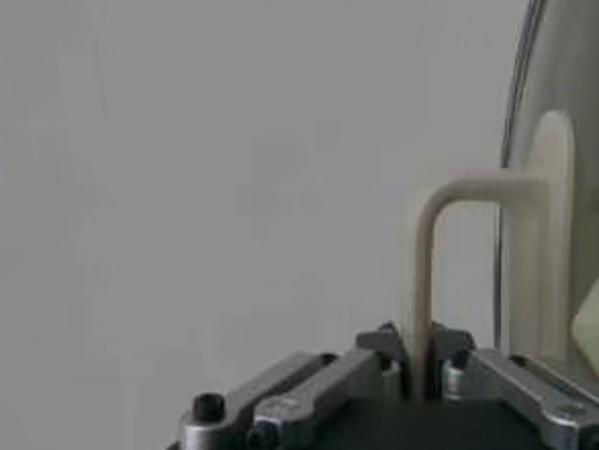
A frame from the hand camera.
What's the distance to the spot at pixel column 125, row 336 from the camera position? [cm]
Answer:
52.3
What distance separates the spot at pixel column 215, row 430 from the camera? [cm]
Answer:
15.4
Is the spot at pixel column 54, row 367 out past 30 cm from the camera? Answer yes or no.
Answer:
yes
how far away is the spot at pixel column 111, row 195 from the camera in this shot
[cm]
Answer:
51.7
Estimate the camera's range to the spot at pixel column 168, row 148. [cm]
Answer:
51.3
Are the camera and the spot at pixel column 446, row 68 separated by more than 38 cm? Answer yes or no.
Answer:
yes
